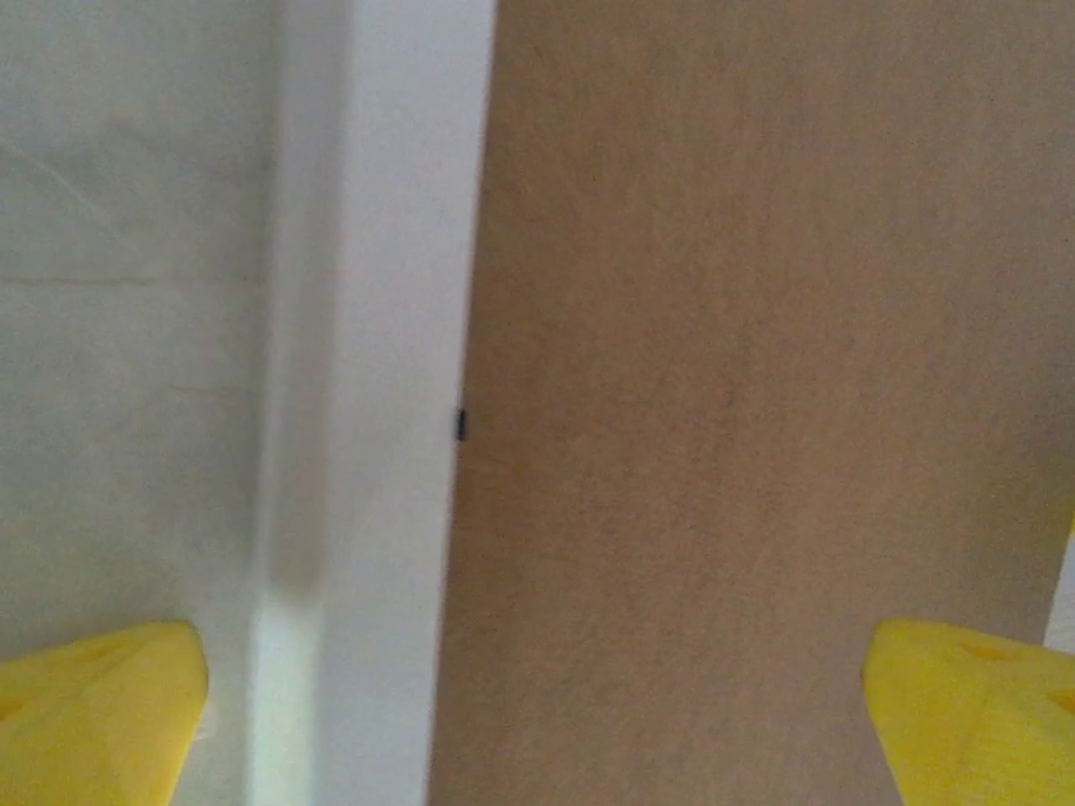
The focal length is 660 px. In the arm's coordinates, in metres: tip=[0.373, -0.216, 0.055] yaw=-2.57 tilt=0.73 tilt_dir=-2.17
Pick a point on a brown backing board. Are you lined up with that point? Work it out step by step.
Brown backing board: at (770, 365)
Spot straight below the gripper: (435, 590)
Error right in the image: about 0.087 m
Error up in the image: about 0.031 m
Image right, in the arm's axes = (cos(yaw), sin(yaw)) = (cos(-2.57), sin(-2.57)) = (-0.841, -0.541)
Image up, in the arm's axes = (-sin(yaw), cos(yaw)) = (0.541, -0.841)
Move = error right * image right + error up * image up = 0.087 * (-0.841, -0.541) + 0.031 * (0.541, -0.841) = (-0.056, -0.073) m
Target = tip + move = (0.373, -0.216) + (-0.056, -0.073) = (0.317, -0.289) m
Distance to move = sqrt((-0.056)^2 + (-0.073)^2) = 0.092 m
Lined up (within 0.02 m)? 0.092 >= 0.02, so no
